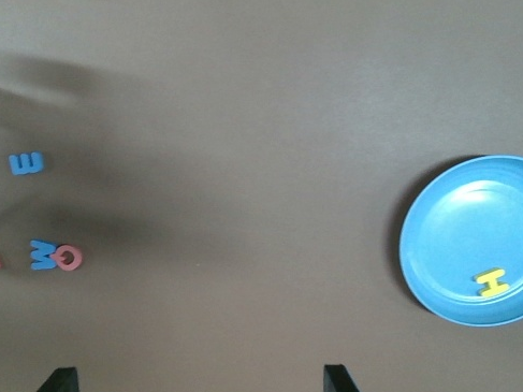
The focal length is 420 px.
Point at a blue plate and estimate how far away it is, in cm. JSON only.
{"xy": [487, 237], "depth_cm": 47.7}
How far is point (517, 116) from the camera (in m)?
0.456
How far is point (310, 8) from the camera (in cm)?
44.7
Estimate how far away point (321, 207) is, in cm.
48.8
